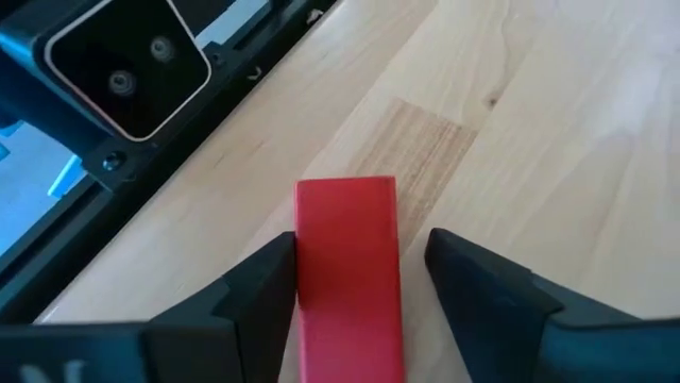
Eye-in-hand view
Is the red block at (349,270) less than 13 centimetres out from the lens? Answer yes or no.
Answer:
yes
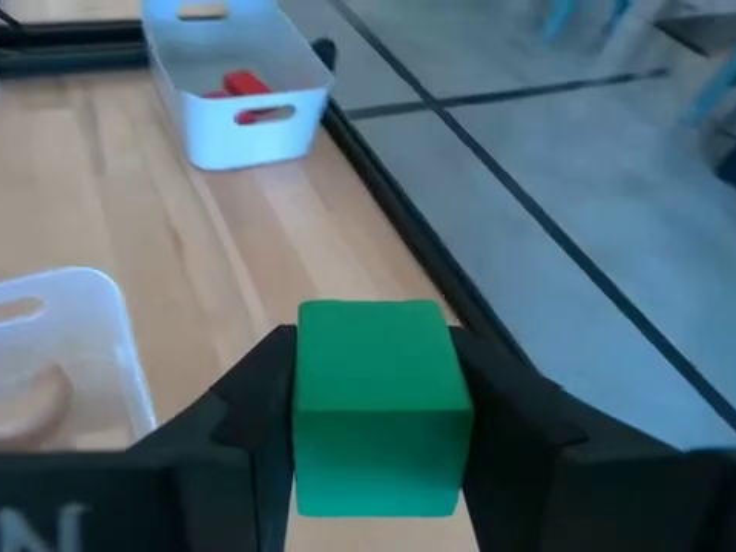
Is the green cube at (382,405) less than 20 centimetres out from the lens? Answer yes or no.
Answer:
yes
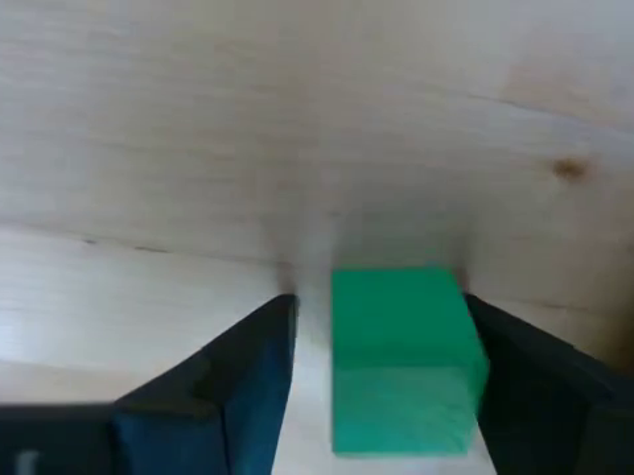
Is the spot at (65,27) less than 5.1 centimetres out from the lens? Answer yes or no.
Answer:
no
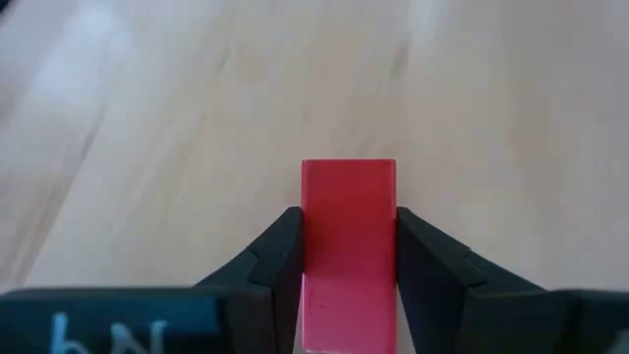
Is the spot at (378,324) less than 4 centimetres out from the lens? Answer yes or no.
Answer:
no
